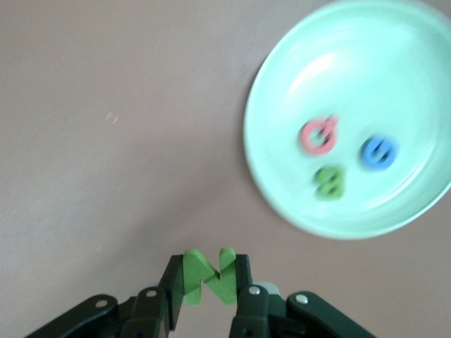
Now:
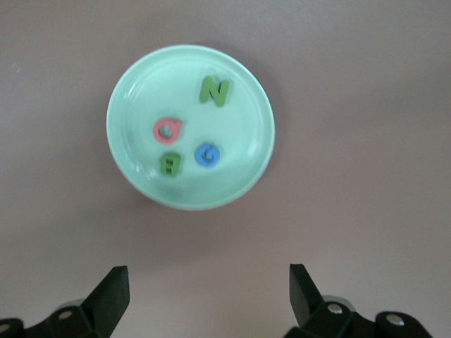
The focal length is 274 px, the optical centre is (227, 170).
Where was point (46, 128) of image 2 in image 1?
[157, 185]
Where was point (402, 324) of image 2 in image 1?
on the gripper
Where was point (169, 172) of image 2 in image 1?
[331, 193]
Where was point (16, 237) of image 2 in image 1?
out of view
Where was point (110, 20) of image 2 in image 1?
[217, 18]
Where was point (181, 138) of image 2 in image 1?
[337, 140]
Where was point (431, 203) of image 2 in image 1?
out of view
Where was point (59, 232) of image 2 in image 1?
[192, 327]
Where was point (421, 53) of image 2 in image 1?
out of view
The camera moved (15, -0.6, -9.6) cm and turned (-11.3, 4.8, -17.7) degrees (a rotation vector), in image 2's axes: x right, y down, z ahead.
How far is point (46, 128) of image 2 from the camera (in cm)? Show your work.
Same point in image 1: (157, 185)
Lens distortion: small
Corrected for the turn = (157, 185) rotated by (11.3, -4.8, 17.7) degrees = (138, 104)
Shift in x = 138 − 46 = 92 px
Pixels from centre = 138 − 227 = -89 px
Depth = (focal length × move right − pixels from centre × move ahead) / shift = (274 × 15 − (-89) × (-9.6)) / 92 = (4110 − 854.4) / 92 = 3255.6 / 92 = 35.4 cm
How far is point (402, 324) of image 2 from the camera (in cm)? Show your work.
Same point in image 1: it moves with the camera, so can't triangulate
Depth by eye ≈ 9.1 cm
